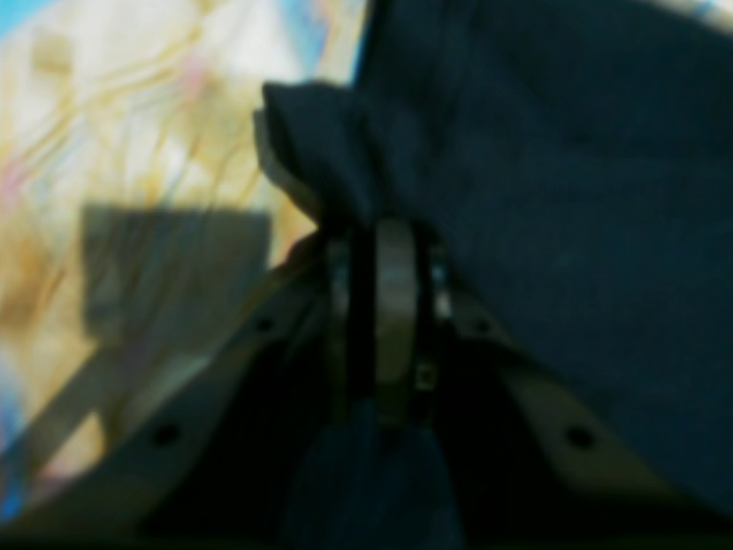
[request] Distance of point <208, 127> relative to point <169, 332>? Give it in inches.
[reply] 2.0
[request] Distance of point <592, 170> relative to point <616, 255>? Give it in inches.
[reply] 1.0
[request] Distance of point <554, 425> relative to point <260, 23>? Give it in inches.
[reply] 4.2
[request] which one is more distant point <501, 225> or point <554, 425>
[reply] point <501, 225>
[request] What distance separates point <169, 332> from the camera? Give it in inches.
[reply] 4.8
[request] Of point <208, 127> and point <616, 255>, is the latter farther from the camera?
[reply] yes
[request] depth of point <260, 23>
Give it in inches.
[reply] 4.5
